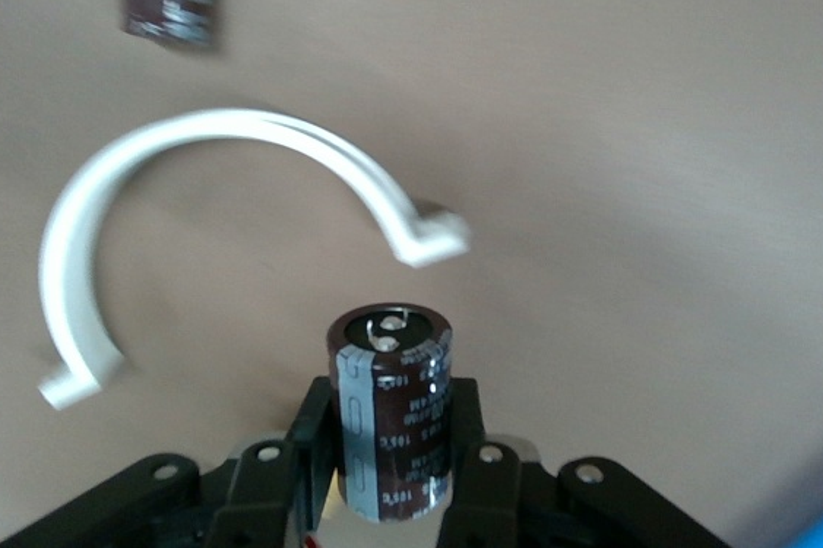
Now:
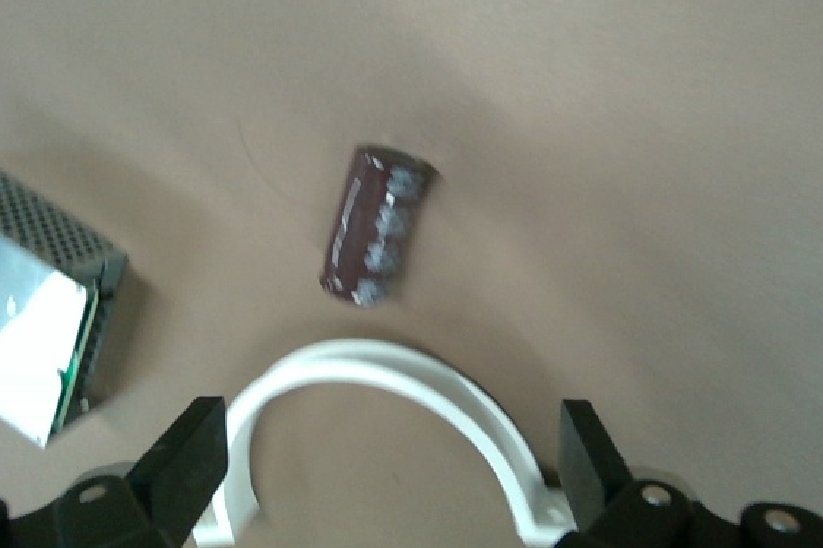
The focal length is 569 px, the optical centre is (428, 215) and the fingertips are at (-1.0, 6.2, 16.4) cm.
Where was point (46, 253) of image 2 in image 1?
out of view
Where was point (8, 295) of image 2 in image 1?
out of view
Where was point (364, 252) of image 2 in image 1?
out of view
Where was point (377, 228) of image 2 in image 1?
out of view
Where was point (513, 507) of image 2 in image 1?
[389, 231]
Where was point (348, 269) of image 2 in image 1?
out of view
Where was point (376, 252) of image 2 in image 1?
out of view
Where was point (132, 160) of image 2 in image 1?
out of view
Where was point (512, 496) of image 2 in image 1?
[387, 220]
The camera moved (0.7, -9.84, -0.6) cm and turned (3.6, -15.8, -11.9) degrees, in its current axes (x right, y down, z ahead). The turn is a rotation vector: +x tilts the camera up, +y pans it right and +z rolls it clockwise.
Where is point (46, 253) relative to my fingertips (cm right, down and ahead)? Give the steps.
Match in image 1: out of view, so can't triangulate
Depth ≈ 26.5 cm
Right of the camera ≈ -18.0 cm
Down from the camera ≈ 1.8 cm
Offset = (right, down, depth) - fingertips = (-18.0, 1.8, 26.5) - (-1.0, 6.2, 16.4) = (-17.0, -4.4, 10.1) cm
Between the fingers? no
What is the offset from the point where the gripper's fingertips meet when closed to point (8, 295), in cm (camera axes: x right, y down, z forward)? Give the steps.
Match in image 1: out of view, so can't triangulate
Depth ≈ 26.8 cm
Right of the camera ≈ -20.1 cm
Down from the camera ≈ 3.9 cm
Offset = (right, down, depth) - fingertips = (-20.1, 3.9, 26.8) - (-1.0, 6.2, 16.4) = (-19.1, -2.3, 10.4) cm
Between the fingers? no
